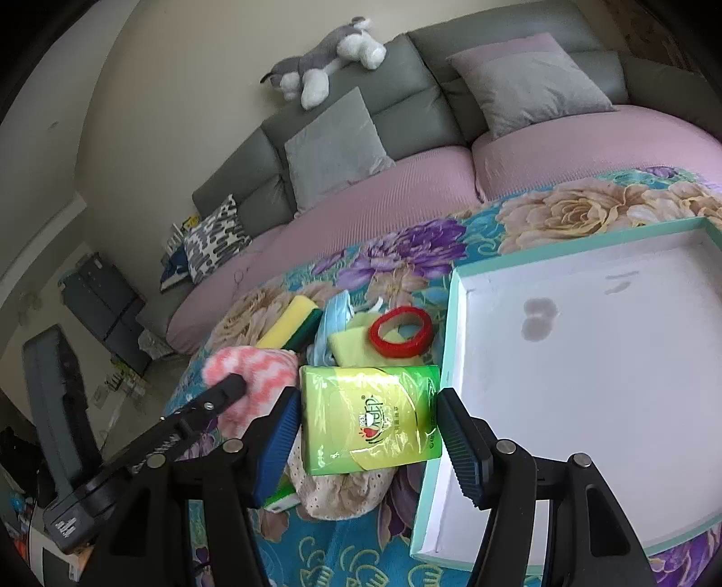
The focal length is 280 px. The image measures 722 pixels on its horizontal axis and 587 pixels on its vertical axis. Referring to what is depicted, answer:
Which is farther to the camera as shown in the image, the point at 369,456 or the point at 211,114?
the point at 211,114

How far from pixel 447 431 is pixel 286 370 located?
0.396 feet

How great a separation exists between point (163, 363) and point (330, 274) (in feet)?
11.79

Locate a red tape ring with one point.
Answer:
[401, 332]

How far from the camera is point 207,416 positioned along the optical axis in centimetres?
13.5

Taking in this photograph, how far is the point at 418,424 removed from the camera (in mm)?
112

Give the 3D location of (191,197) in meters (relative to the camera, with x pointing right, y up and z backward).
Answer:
(-1.264, 0.878, -1.585)

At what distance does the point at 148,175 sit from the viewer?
1.51 meters

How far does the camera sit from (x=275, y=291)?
530mm

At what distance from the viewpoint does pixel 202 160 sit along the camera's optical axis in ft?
4.49

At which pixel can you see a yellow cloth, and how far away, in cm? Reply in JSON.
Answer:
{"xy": [349, 345], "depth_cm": 25.4}

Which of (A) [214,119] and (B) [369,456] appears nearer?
(B) [369,456]

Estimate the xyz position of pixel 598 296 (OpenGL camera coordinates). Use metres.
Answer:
(0.187, 0.018, -0.164)

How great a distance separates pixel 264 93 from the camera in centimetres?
103.1

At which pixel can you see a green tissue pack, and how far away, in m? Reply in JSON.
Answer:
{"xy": [368, 417], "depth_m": 0.106}

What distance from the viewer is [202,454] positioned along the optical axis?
0.30 meters

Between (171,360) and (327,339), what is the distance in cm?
344.5

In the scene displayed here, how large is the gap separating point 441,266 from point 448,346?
5.57 inches

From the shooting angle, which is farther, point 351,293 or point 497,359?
point 351,293

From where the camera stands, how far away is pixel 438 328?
249mm

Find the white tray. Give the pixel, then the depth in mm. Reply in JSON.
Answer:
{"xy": [586, 384], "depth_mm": 137}
